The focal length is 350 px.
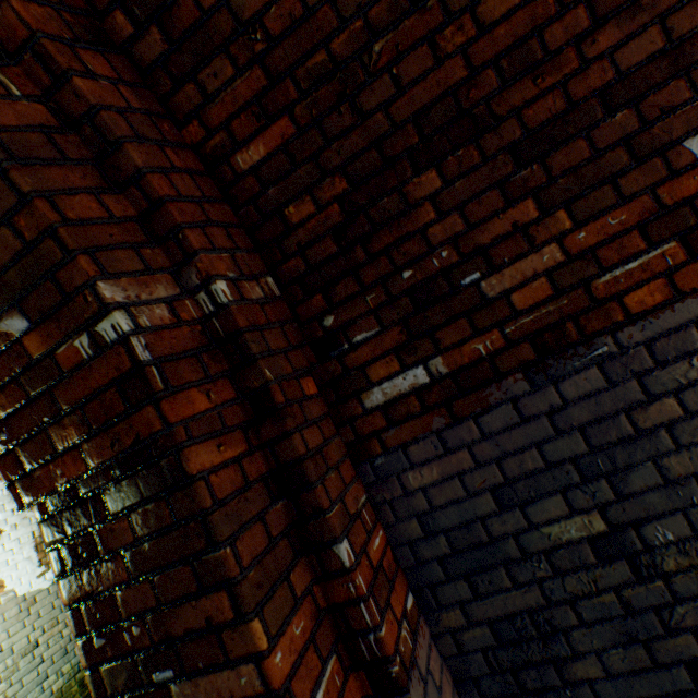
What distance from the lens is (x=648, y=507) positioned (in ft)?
3.97

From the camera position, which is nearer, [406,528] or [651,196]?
[651,196]

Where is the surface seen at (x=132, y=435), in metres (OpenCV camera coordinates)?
(-0.60, 0.24, 0.97)

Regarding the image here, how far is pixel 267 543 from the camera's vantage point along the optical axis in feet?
3.44

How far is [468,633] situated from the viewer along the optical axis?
4.54 ft

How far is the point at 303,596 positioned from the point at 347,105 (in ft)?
5.59

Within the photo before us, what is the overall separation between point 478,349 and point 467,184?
0.62 meters

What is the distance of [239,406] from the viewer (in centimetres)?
124

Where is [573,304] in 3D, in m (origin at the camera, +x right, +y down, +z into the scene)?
(0.81, -0.16, 1.26)

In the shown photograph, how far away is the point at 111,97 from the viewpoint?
1.11 meters

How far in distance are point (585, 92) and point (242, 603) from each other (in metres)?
1.90

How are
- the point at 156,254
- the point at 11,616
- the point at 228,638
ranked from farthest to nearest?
1. the point at 11,616
2. the point at 156,254
3. the point at 228,638

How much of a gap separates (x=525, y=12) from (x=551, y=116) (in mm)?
337

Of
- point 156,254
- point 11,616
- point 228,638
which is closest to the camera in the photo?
point 228,638

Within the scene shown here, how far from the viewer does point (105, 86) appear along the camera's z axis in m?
1.10

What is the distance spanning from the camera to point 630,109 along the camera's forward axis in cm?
117

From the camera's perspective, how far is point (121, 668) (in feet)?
3.33

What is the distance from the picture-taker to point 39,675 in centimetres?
408

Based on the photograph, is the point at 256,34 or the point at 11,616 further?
the point at 11,616

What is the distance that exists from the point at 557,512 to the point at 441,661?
726 mm

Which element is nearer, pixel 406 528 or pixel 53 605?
pixel 406 528

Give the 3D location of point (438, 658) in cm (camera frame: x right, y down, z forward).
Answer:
(34, 118, 133)

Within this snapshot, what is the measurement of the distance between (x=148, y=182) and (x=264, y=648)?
1.37m
